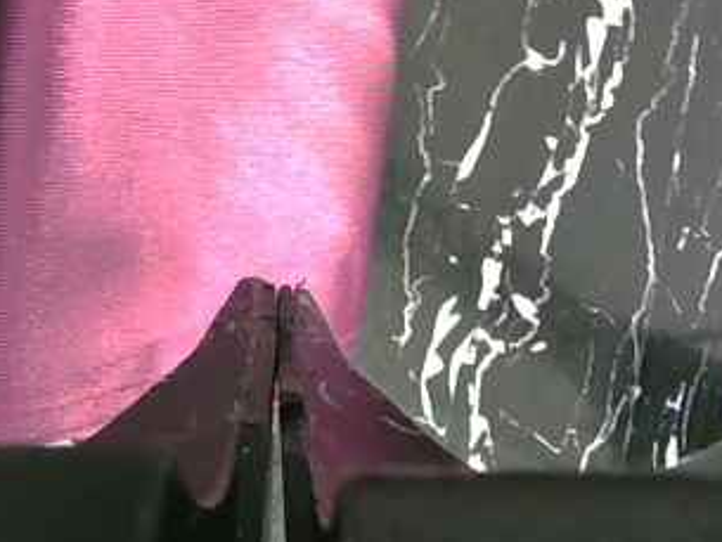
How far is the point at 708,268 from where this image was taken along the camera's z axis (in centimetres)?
34.1

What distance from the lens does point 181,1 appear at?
15.2 cm

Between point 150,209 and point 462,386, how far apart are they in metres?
0.130

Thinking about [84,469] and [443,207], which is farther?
[443,207]

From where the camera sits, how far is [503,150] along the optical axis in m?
0.247

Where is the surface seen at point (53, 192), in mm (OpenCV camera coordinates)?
(-50, -13, 147)

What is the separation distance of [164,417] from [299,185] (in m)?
0.096

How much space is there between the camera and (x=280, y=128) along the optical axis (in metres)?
0.173

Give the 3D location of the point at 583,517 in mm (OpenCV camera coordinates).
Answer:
(8, 9, 34)

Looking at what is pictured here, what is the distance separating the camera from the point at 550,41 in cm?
24.8

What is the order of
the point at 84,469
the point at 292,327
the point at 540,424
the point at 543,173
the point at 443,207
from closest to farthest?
the point at 84,469 → the point at 292,327 → the point at 443,207 → the point at 543,173 → the point at 540,424

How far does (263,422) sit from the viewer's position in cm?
9.1

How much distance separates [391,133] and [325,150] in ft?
0.131

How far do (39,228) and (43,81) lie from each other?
0.94 inches

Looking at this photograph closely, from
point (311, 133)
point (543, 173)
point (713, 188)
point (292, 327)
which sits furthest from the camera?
point (713, 188)

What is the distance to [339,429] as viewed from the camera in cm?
8.8

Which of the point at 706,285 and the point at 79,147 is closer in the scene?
the point at 79,147

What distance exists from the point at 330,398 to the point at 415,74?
137 millimetres

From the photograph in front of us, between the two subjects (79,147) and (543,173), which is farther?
(543,173)

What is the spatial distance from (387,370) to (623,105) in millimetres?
111

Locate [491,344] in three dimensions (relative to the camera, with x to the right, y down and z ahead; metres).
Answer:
(0.036, 0.020, 0.266)

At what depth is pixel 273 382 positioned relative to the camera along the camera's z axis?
0.338 feet

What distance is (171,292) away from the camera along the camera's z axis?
0.166 metres
